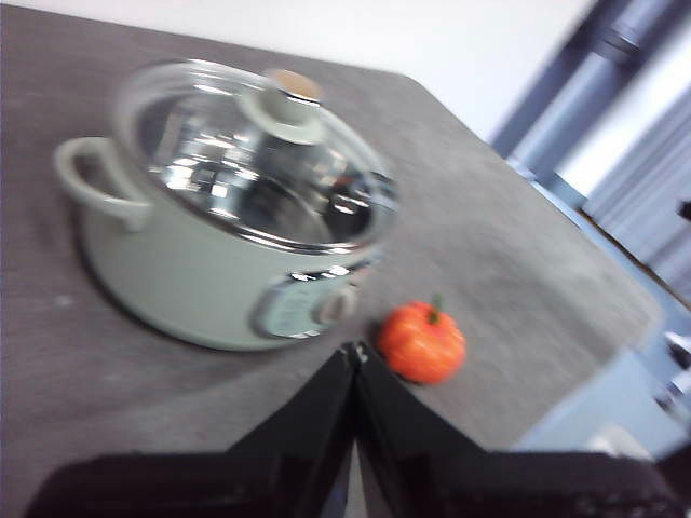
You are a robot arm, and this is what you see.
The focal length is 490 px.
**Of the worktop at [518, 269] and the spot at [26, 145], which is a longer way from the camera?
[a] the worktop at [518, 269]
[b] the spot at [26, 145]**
[a]

